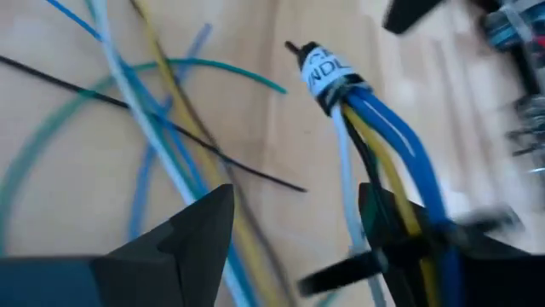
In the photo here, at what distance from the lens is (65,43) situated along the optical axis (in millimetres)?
126

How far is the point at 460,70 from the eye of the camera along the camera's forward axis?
31.7cm

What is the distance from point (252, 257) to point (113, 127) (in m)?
0.089

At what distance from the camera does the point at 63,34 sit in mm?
127

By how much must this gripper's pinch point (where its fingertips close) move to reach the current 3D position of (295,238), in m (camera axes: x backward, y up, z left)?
(-0.041, -0.029, -0.002)

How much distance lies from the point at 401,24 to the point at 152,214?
124mm

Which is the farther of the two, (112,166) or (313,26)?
(313,26)

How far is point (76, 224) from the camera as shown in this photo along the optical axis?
10.7 centimetres

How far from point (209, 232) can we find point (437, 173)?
0.223m

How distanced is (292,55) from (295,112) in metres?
0.045

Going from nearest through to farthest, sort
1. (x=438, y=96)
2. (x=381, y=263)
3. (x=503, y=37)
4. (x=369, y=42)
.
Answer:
(x=381, y=263) < (x=369, y=42) < (x=438, y=96) < (x=503, y=37)

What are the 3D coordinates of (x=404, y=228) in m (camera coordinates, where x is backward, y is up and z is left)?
(-0.075, -0.021, -0.036)

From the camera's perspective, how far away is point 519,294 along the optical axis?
0.045 meters

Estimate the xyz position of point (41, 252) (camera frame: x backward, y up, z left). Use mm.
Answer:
(-99, -37, 84)

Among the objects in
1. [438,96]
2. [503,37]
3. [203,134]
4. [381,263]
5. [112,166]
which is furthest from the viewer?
[503,37]

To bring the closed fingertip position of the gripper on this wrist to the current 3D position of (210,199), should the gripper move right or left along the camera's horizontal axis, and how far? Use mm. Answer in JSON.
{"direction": "left", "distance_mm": 30}

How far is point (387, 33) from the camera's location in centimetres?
26.7

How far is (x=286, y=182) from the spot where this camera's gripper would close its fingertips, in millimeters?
50

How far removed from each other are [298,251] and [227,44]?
0.425 feet

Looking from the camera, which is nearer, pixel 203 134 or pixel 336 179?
pixel 203 134

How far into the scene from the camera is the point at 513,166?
0.303 metres

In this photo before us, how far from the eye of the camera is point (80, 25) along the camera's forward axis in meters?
0.131

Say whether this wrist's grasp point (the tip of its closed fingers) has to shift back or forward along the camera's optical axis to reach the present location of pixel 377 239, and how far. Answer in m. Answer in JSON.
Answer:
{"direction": "back", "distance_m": 0.021}

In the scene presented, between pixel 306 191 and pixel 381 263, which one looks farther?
pixel 306 191

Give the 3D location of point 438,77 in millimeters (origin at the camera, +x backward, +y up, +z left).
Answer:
(-287, 78, -175)

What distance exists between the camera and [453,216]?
223 millimetres

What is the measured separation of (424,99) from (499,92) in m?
0.176
